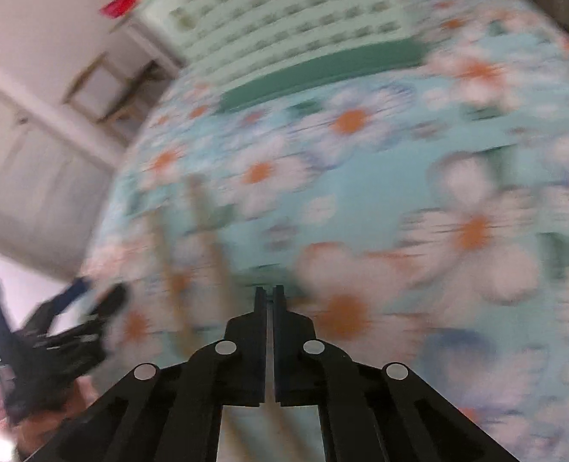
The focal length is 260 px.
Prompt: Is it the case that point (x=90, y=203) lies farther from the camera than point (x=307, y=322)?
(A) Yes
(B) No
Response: (A) Yes

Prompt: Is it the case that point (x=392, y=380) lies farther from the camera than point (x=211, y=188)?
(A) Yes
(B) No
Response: (B) No

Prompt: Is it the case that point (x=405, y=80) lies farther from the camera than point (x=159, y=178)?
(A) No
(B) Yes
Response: (A) No

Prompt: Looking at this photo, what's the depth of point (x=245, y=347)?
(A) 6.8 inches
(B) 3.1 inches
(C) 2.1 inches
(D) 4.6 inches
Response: (B) 3.1 inches

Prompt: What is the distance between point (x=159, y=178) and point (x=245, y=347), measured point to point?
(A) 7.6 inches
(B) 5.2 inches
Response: (A) 7.6 inches

